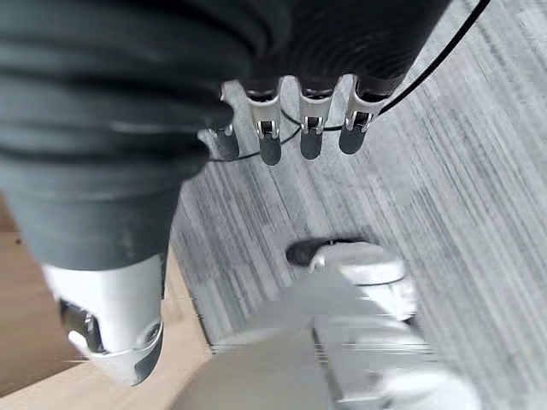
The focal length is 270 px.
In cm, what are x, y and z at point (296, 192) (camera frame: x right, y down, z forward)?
(8.6, -6.0, 66.1)

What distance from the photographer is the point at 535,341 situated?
49.9 centimetres

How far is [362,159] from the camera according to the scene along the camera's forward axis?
2.023 ft

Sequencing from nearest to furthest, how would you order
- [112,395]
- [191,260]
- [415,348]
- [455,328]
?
[415,348] → [112,395] → [455,328] → [191,260]

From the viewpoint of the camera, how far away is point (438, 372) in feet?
0.446

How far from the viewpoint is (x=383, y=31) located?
6.2cm

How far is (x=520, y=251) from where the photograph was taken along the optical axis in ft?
1.695

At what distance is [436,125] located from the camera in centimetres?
57.4

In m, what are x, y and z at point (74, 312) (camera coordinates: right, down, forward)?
(-0.042, 0.021, 0.060)

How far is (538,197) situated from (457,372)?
0.377m

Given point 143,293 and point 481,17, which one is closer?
point 143,293

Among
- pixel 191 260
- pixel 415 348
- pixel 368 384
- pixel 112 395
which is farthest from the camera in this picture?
pixel 191 260

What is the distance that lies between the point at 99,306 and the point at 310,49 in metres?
0.078

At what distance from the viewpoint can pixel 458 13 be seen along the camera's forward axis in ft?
1.887

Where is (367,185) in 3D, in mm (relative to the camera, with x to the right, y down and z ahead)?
(241, -71, 610)

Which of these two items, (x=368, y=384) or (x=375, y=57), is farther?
(x=368, y=384)

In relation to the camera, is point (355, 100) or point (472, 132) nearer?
point (355, 100)

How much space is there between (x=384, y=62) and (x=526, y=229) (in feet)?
2.140

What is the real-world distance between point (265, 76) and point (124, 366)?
0.289 feet

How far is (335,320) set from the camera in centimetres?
16.2

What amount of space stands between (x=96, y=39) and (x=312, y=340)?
0.499 feet

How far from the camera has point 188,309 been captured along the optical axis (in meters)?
0.713

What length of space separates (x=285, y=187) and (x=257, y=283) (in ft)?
0.824
